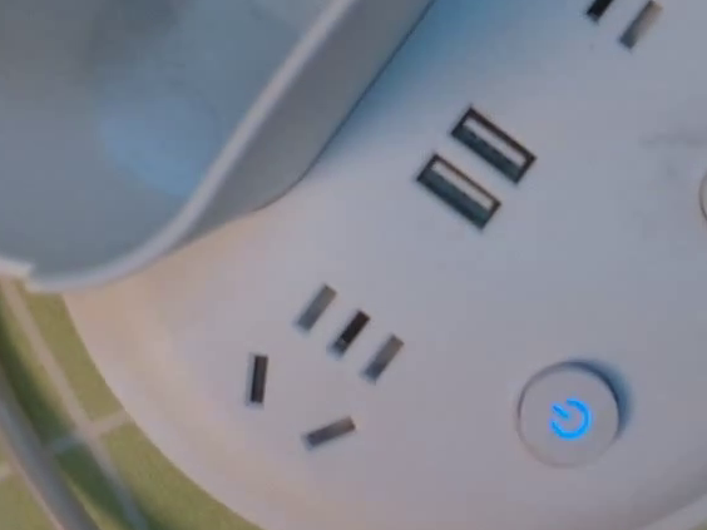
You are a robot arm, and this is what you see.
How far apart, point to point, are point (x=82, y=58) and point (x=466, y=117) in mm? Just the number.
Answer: 54
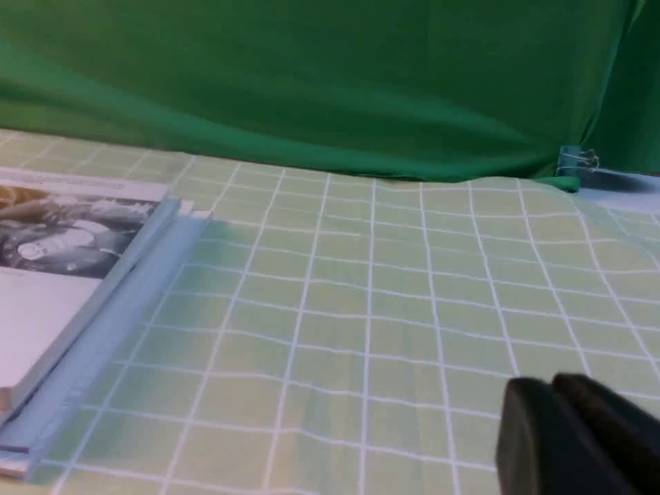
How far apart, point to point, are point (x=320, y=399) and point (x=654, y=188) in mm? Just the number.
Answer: 470
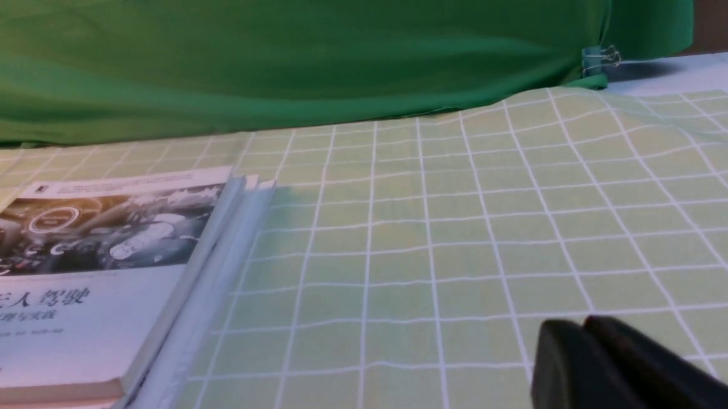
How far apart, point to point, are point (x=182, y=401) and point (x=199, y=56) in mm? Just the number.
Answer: 398
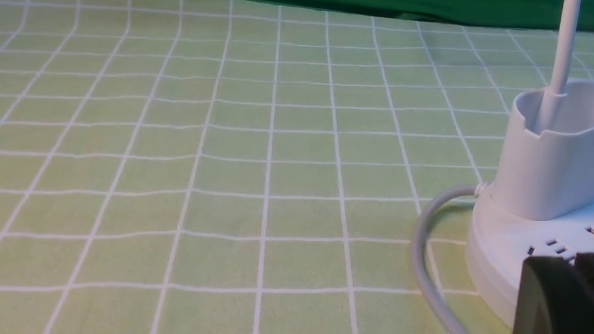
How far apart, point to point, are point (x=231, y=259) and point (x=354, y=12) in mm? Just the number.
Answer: 386
